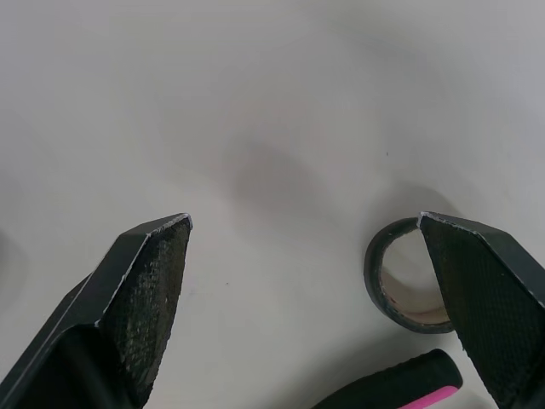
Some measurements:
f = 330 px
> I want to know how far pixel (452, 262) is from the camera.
The camera is 3.3 in from pixel (452, 262).
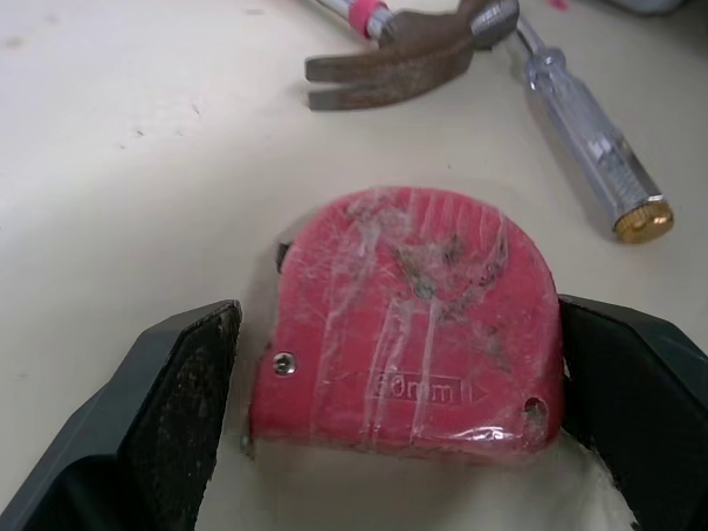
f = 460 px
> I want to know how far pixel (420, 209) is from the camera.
The camera is 3.9 in from pixel (420, 209).
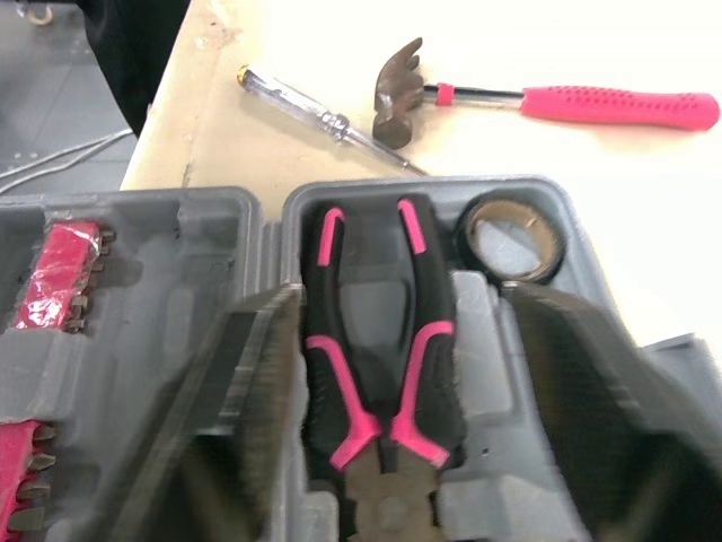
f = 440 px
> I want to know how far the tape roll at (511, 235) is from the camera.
The camera is 7.3 in from the tape roll at (511, 235).
